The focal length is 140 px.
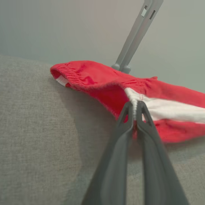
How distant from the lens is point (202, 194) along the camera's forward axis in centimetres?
16.9

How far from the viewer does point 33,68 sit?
245 mm

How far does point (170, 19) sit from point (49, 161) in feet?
2.127

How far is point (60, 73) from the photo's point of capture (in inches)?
9.18

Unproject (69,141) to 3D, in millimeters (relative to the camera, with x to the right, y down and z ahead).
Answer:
(-36, 44, 168)

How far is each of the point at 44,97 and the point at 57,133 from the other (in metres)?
0.058

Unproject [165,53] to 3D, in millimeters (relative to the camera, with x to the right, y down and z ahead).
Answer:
(314, -247, 654)

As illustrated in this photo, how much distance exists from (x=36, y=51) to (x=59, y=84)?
1.261 ft

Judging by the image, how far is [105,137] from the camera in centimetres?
18.6

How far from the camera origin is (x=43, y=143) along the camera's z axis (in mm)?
158

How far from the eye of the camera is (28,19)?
462mm

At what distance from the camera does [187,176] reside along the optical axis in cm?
18.1

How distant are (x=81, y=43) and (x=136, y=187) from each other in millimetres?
522

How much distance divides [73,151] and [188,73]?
88.9cm

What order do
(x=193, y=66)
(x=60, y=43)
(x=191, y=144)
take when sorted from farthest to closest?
(x=193, y=66)
(x=60, y=43)
(x=191, y=144)

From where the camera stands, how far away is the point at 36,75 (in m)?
0.235

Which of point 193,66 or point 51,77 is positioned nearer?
point 51,77

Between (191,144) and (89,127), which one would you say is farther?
(191,144)

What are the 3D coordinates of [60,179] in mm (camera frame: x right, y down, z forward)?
(-39, 71, 140)

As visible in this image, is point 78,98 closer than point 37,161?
No

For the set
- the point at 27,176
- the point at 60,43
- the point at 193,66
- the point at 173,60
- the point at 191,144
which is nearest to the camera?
the point at 27,176

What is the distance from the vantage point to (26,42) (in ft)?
1.685

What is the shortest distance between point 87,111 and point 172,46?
24.68 inches
